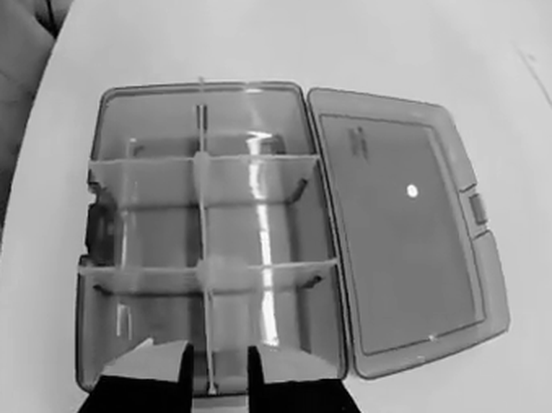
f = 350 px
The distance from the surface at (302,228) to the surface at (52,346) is 16cm.
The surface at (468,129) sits 27cm from the camera.
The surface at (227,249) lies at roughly 20cm from the camera.
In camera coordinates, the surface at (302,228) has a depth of 20cm.
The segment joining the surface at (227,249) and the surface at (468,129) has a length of 24cm.
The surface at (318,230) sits 18cm from the camera.
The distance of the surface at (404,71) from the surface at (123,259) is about 28cm.
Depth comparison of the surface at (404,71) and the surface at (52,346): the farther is the surface at (404,71).
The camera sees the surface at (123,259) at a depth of 18cm.
